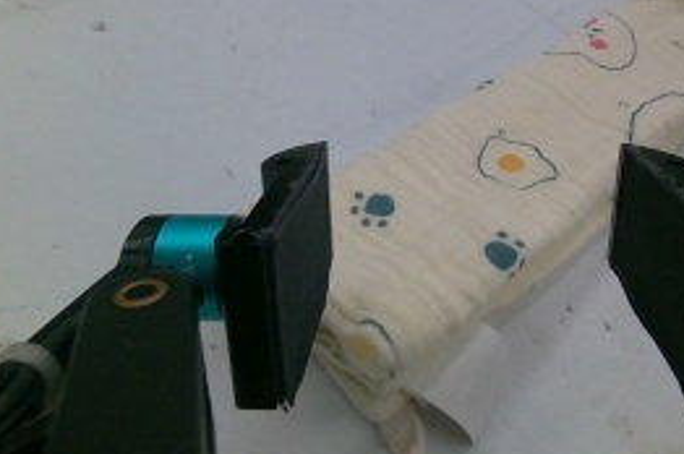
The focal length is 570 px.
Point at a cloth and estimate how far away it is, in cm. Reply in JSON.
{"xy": [473, 204], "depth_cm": 19.0}
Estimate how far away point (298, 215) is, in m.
0.082
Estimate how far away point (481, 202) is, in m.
0.191
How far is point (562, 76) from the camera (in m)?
0.249
